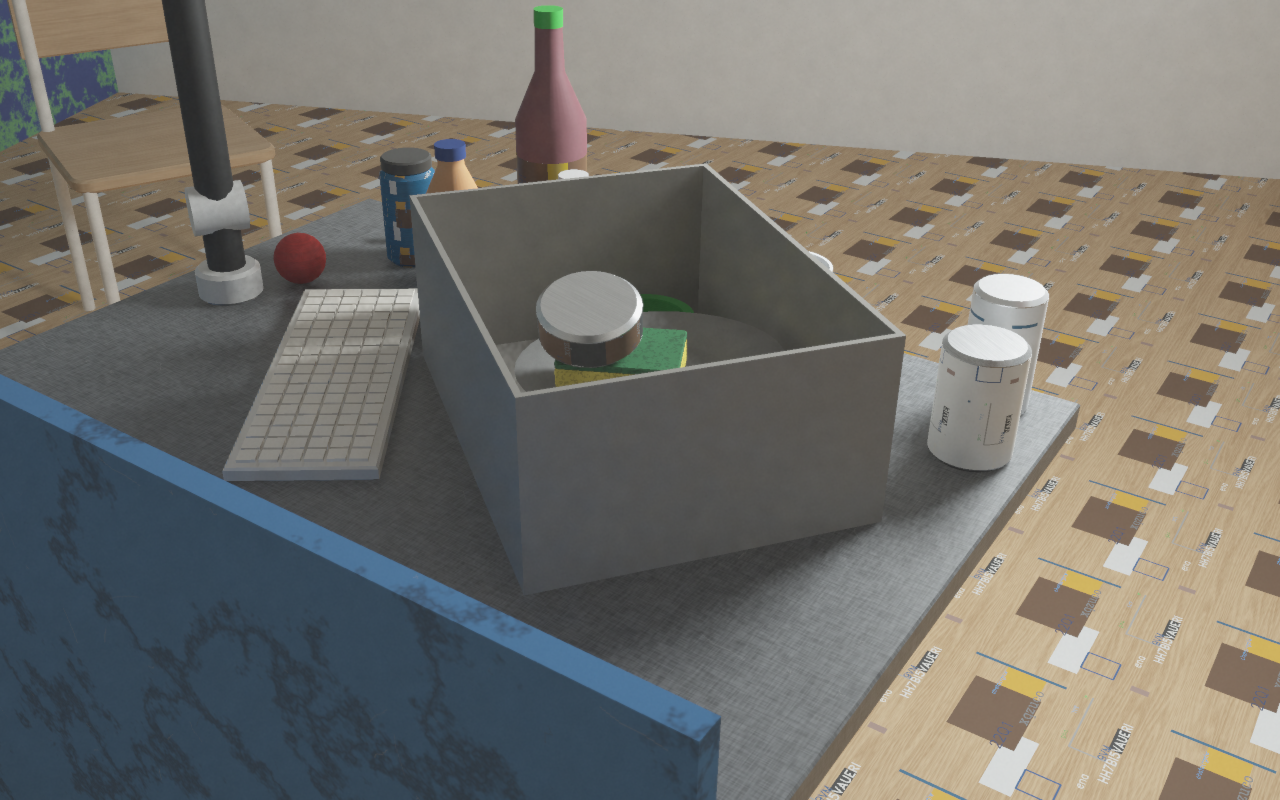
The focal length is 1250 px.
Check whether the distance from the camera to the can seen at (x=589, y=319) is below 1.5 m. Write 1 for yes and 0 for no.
1
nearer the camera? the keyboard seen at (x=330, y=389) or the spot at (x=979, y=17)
the keyboard seen at (x=330, y=389)
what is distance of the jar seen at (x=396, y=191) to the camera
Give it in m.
1.39 m
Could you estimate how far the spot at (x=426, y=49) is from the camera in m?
4.42 m
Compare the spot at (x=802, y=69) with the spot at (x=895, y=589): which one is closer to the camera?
the spot at (x=895, y=589)
